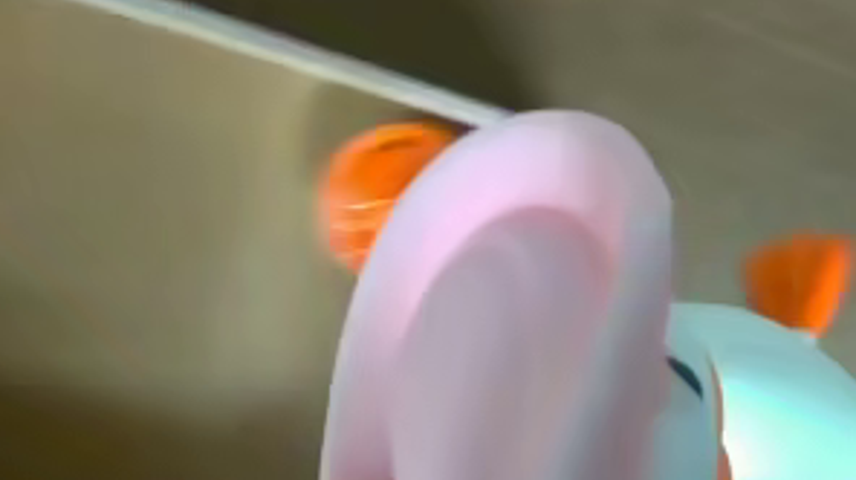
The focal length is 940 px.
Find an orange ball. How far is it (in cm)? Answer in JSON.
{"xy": [383, 160], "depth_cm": 30.2}
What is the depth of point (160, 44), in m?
0.313
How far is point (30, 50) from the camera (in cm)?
30.9
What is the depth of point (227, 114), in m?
0.316
